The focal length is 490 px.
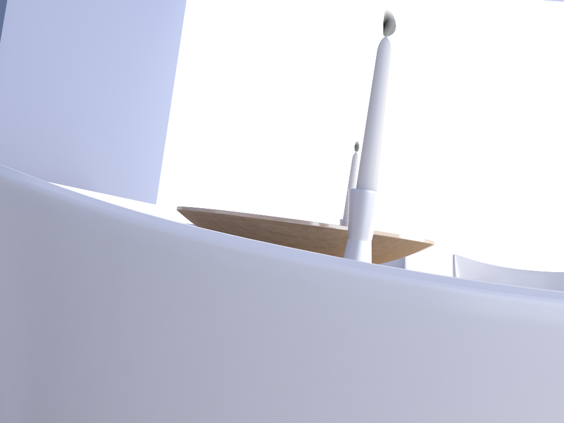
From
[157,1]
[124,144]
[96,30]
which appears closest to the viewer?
[96,30]

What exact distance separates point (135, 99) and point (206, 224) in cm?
248

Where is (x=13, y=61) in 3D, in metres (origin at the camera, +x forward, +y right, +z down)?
(1.93, -1.06, -0.59)

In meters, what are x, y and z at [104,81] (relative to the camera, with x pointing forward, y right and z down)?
(2.65, -0.96, -0.71)

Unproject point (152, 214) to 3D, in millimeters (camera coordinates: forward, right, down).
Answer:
(2358, -624, 15)

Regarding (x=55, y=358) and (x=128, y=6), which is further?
(x=128, y=6)

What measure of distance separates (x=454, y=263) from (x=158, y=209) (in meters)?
1.44

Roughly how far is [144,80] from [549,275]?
2.57 metres

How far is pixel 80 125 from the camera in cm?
247

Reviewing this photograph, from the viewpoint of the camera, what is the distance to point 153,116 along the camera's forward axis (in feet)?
11.1

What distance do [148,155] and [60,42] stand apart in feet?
4.03

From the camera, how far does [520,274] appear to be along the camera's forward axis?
5.45 ft

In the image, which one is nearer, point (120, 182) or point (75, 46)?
point (75, 46)

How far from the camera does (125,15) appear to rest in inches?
110

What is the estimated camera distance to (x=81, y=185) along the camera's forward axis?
2.56 metres

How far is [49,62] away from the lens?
2154 millimetres

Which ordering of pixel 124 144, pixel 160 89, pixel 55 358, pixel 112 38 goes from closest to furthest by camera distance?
1. pixel 55 358
2. pixel 112 38
3. pixel 124 144
4. pixel 160 89

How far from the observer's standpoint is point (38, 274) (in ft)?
0.66

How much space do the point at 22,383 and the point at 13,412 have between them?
18 millimetres

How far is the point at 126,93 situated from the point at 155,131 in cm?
53

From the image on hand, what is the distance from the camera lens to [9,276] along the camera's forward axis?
22cm

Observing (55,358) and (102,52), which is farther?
(102,52)

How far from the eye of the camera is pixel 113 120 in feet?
9.21
